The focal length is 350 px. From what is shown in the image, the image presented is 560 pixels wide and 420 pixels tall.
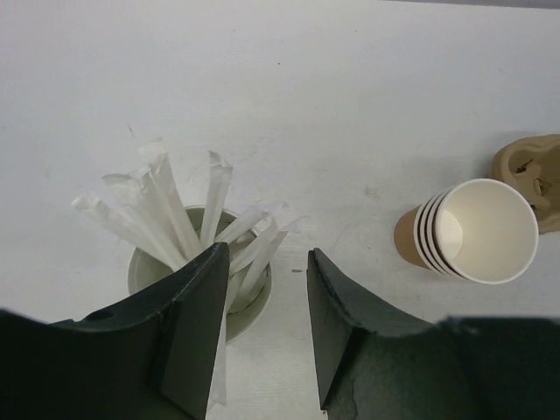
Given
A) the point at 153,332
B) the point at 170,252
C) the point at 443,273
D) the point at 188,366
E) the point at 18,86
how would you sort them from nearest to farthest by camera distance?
the point at 153,332, the point at 188,366, the point at 170,252, the point at 443,273, the point at 18,86

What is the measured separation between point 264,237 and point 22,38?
0.437 meters

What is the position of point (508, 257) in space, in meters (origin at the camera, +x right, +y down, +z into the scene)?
(0.203, 0.038, 0.300)

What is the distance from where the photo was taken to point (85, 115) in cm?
41.8

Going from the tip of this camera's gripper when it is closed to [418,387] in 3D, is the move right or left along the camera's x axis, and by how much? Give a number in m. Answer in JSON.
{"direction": "right", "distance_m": 0.021}

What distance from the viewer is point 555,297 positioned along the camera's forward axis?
416 mm

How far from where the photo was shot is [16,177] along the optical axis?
403mm

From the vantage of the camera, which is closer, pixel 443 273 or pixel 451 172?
pixel 443 273

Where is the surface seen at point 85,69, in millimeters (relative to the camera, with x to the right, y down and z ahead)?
(-242, -181, 426)

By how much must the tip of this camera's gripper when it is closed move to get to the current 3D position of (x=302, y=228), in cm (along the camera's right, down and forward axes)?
(3.4, 0.0, 26.2)

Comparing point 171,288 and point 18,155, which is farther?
point 18,155

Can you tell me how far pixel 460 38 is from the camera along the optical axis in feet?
1.509

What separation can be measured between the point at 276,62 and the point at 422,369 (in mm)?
456

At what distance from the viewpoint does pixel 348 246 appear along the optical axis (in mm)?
411

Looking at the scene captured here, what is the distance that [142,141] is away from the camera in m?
0.416

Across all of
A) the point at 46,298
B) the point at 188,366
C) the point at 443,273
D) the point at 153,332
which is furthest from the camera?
the point at 46,298

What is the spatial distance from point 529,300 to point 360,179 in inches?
9.96

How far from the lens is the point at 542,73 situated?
1.504 ft

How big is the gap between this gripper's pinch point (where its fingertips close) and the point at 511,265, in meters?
0.252

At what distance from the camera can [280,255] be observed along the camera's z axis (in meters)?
0.405

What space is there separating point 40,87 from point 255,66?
267 millimetres

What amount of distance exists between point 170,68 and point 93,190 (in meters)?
0.178

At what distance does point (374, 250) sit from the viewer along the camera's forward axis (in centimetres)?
41.1

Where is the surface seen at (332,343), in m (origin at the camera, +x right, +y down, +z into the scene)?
(0.013, 0.030, 0.079)

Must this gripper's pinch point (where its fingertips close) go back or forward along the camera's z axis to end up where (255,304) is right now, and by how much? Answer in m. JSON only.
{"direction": "forward", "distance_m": 0.239}

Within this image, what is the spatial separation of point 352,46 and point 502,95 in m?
0.210

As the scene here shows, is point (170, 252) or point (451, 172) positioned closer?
point (170, 252)
